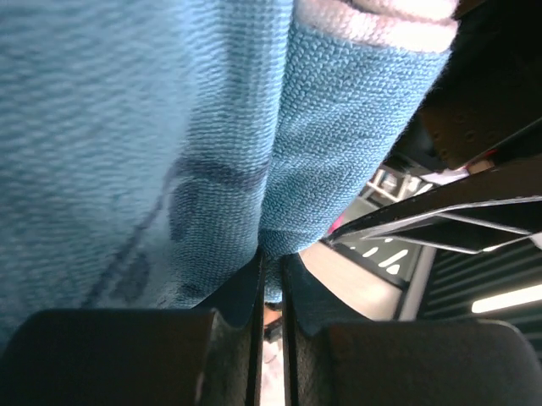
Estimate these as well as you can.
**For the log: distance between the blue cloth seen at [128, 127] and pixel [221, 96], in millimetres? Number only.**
22

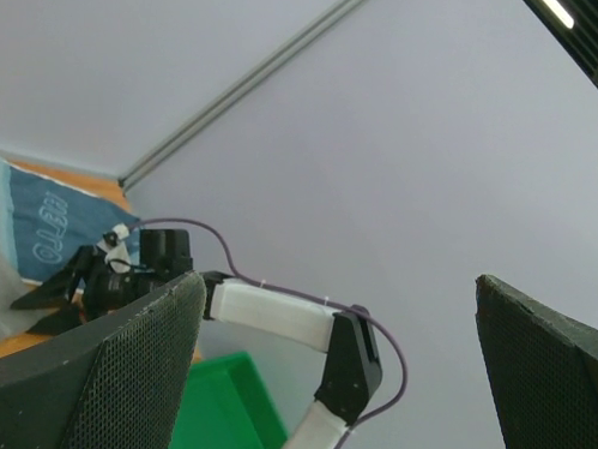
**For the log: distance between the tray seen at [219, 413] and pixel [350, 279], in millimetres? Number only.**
366

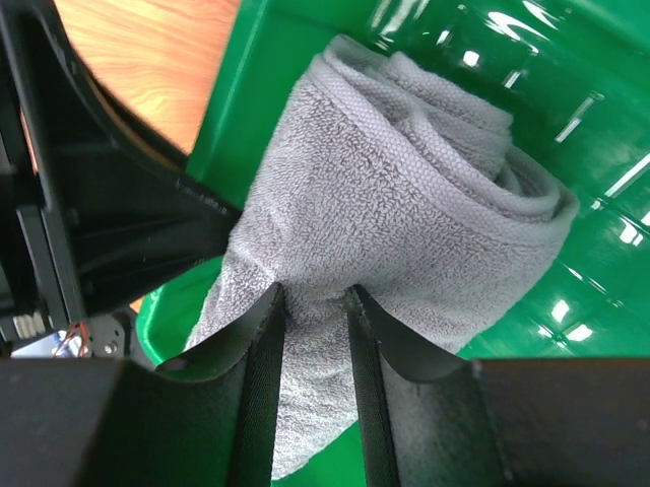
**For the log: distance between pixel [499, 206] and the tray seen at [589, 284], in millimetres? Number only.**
73

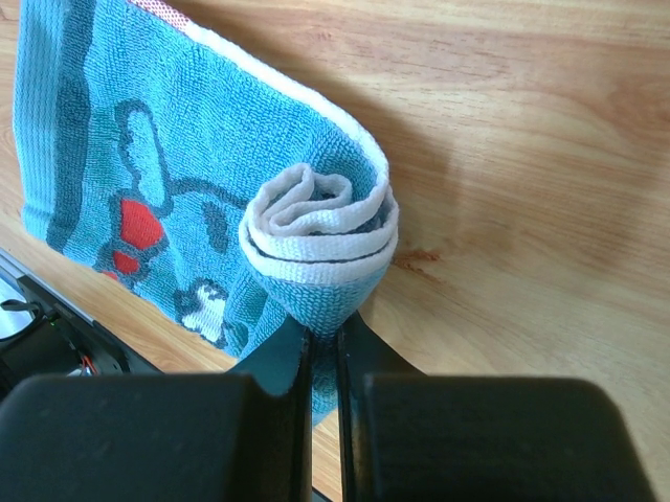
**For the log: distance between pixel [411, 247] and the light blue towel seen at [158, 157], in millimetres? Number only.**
109

